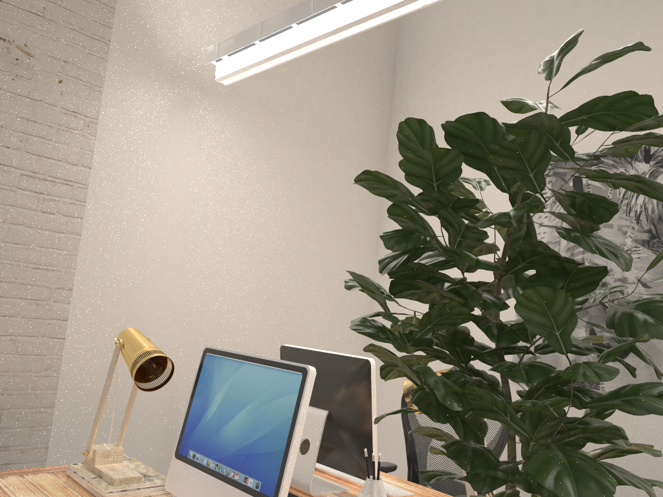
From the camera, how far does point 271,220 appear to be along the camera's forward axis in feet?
10.9

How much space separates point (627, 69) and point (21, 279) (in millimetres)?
3028

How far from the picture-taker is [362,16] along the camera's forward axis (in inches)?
79.0

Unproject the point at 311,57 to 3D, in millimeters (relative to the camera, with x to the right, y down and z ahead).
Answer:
(-122, -1229, 3535)

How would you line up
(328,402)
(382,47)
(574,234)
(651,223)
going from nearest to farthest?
(574,234), (328,402), (651,223), (382,47)

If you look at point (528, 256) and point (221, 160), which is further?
point (221, 160)

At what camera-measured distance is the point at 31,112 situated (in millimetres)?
2426

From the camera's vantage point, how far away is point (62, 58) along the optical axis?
8.25 feet

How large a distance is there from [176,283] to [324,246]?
1.04m

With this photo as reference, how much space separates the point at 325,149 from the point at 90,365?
1.87 meters

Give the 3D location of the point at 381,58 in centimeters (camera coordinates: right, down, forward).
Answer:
(35, -138, 399)

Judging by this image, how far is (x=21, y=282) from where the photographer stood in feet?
7.86

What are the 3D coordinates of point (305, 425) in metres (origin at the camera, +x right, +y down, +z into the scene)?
(-0.09, 0.61, 2.07)

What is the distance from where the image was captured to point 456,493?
2604mm

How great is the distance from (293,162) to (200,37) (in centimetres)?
86

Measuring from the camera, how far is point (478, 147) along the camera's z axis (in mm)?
793

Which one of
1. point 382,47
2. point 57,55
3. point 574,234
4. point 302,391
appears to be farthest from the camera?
point 382,47

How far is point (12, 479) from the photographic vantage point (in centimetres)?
180

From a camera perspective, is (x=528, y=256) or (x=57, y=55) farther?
(x=57, y=55)

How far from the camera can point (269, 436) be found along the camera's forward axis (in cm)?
140

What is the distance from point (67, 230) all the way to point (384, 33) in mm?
2576

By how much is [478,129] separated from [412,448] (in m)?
2.29

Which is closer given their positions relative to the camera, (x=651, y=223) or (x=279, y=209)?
(x=651, y=223)
